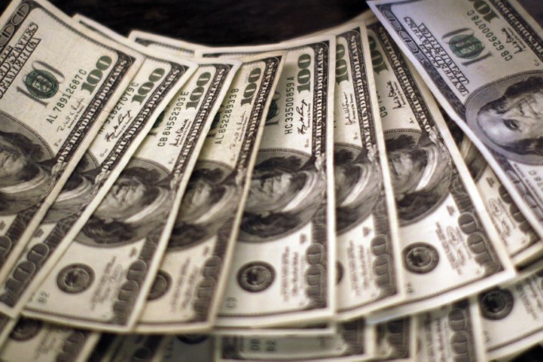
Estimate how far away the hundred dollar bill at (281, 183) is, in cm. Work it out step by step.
Edge pixels: (270, 44), (284, 324)
Physical span ~ 11.9 cm
Span in pixels = sqrt((284 - 270)**2 + (324 - 44)**2) = 280 px
Focal length ~ 1320 px
Distance = focal length * physical span / span in pixels = 1320 * 11.9 / 280 = 56.1 cm
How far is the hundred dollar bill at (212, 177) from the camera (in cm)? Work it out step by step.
Edge pixels: (274, 51), (172, 333)
Physical span ~ 12.7 cm
Span in pixels = sqrt((274 - 172)**2 + (333 - 51)**2) = 300 px
Distance = focal length * physical span / span in pixels = 1320 * 12.7 / 300 = 55.9 cm
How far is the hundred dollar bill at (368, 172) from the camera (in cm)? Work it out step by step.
Edge pixels: (363, 23), (368, 314)
Physical span ~ 12.5 cm
Span in pixels = sqrt((368 - 363)**2 + (314 - 23)**2) = 291 px
Distance = focal length * physical span / span in pixels = 1320 * 12.5 / 291 = 56.7 cm
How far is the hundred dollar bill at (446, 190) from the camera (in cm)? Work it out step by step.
Edge pixels: (379, 21), (381, 322)
Physical span ~ 12.8 cm
Span in pixels = sqrt((381 - 379)**2 + (322 - 21)**2) = 301 px
Distance = focal length * physical span / span in pixels = 1320 * 12.8 / 301 = 56.1 cm
